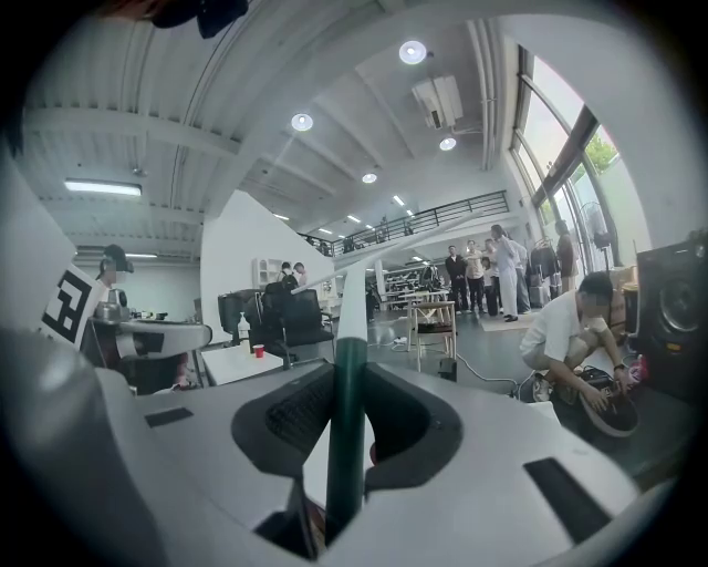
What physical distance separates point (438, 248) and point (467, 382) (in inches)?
207.59

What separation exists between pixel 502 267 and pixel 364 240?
18.496ft

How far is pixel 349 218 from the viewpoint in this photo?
7.566 meters

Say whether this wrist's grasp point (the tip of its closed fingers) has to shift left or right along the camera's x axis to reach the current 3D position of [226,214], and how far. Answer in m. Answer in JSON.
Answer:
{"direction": "left", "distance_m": 2.662}

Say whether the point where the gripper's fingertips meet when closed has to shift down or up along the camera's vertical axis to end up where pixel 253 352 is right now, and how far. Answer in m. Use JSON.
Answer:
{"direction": "down", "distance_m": 0.486}

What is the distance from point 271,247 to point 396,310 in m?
4.781

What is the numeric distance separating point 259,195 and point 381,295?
274.48 inches

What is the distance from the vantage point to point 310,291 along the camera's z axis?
2174mm

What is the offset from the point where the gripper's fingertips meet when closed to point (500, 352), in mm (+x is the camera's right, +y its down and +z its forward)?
(1645, 746, 1296)

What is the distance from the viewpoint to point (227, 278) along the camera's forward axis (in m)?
2.724

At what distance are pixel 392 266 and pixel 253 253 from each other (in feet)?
16.839

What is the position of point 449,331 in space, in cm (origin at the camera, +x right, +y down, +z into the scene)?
(87.7, 46.2, 135.3)

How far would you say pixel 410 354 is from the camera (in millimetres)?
1922

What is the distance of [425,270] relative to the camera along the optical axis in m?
2.275

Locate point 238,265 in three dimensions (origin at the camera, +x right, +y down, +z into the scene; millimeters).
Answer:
(-2354, -319, 3025)

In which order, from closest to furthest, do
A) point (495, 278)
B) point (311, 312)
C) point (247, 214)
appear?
point (311, 312) < point (495, 278) < point (247, 214)

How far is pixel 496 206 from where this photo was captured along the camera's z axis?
4090mm

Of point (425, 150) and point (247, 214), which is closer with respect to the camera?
point (247, 214)

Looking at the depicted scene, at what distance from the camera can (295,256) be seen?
14.818ft

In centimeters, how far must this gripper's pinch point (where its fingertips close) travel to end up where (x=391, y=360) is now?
202.9

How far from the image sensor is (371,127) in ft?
14.060

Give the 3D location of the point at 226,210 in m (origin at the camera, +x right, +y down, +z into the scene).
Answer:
(-2.692, -1.484, 2.885)

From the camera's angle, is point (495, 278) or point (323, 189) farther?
point (323, 189)

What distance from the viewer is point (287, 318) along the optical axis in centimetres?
194.6

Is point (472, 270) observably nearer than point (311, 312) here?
No

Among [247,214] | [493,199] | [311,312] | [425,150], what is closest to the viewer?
[311,312]

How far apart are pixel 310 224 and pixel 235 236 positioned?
19.853 ft
